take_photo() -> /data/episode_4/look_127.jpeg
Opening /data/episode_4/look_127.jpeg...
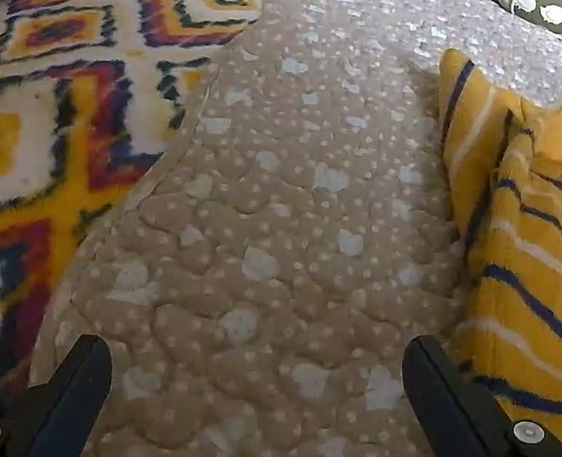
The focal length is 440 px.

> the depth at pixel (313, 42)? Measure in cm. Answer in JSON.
{"answer_cm": 28.8}
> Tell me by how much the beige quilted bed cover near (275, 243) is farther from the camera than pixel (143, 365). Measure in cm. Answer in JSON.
{"answer_cm": 4.4}
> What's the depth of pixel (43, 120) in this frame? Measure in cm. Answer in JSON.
{"answer_cm": 18.6}
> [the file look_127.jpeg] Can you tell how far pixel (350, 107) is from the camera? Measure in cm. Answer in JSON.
{"answer_cm": 24.3}
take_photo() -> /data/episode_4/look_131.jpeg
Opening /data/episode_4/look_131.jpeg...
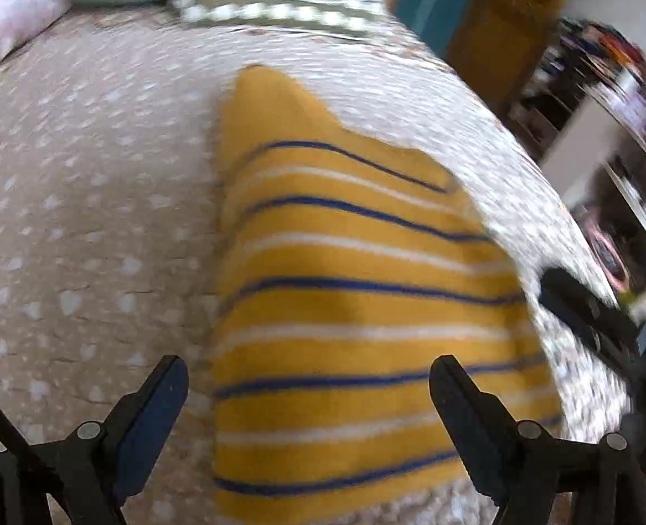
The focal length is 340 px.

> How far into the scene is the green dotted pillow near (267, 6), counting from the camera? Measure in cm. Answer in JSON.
{"answer_cm": 49.2}
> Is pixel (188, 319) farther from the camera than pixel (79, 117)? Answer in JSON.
{"answer": false}
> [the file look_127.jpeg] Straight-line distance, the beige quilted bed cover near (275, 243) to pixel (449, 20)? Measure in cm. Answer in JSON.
{"answer_cm": 37.9}
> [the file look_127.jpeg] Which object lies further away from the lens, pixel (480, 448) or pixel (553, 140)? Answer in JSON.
{"answer": "pixel (553, 140)"}
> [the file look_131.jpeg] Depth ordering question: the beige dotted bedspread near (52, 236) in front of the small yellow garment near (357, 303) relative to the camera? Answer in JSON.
{"answer": false}
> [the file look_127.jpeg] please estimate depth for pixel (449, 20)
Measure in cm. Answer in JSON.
{"answer_cm": 41.3}
